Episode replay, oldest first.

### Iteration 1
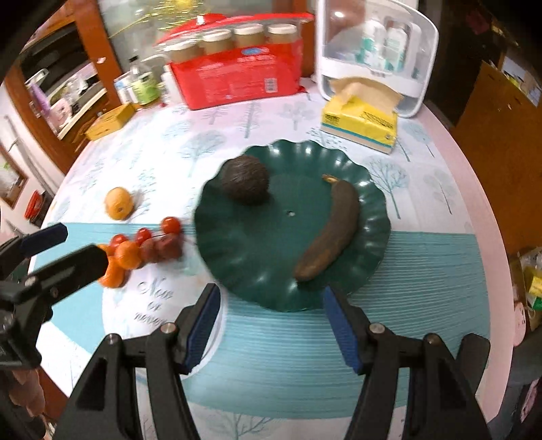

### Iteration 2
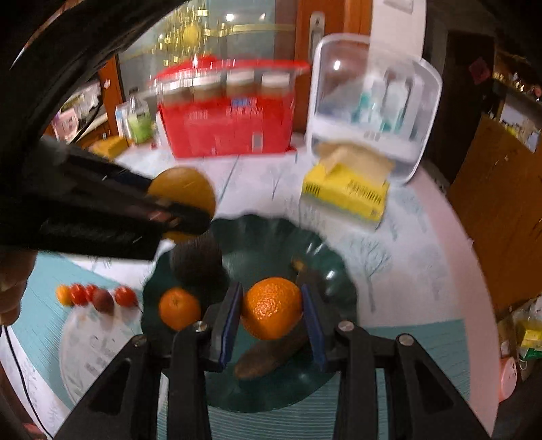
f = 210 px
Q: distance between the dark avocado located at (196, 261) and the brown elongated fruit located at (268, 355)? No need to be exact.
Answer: 0.11 metres
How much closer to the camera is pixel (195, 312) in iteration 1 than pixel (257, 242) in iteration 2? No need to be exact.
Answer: 0.18 metres
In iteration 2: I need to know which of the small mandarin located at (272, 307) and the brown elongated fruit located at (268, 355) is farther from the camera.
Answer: the brown elongated fruit
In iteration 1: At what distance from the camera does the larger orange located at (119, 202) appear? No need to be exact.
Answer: 0.25 metres
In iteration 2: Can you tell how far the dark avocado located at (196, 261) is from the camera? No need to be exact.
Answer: 0.20 metres
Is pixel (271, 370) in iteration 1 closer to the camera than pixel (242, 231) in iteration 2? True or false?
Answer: true
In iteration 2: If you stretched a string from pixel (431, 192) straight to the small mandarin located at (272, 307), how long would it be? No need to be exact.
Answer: 0.49 metres
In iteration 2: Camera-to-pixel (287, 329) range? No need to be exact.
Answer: 0.11 metres
